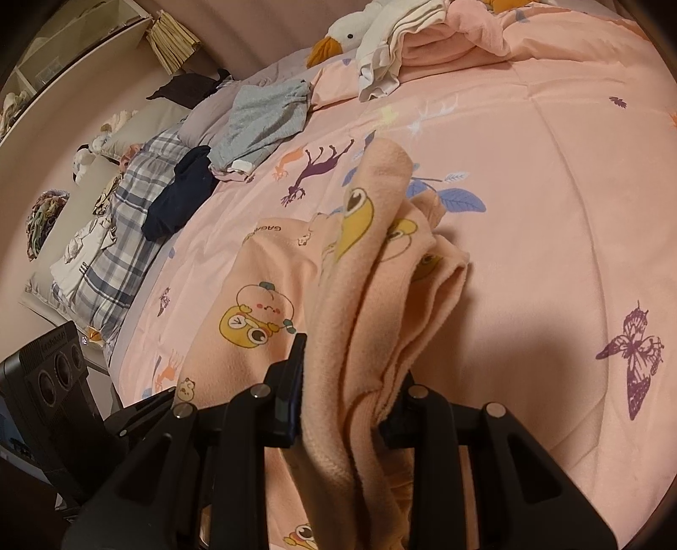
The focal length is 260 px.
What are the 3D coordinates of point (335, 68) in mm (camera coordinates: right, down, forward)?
(-3, -433, 415)

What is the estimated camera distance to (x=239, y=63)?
1.082 m

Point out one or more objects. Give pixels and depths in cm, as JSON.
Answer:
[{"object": "garment", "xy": [373, 263], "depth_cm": 8.1}, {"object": "plaid pillow", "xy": [122, 237], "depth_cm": 60.1}]

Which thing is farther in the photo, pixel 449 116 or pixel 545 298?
pixel 449 116

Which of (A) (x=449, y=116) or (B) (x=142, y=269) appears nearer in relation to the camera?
(A) (x=449, y=116)

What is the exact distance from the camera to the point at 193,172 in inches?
21.60

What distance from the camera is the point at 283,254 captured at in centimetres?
18.0

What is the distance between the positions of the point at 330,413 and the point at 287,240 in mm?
143

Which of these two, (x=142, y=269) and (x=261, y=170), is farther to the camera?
(x=142, y=269)

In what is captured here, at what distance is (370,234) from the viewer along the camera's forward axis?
8.1 centimetres

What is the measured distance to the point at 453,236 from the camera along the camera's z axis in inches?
6.44

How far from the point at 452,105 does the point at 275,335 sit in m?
0.311

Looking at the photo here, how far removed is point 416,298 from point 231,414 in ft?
0.243

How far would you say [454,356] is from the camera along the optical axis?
127mm

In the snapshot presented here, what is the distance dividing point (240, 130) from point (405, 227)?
1.948ft

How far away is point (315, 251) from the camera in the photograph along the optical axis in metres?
0.182

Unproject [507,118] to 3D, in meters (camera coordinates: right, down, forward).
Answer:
(0.170, -0.159, 0.185)

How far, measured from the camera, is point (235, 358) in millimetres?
131
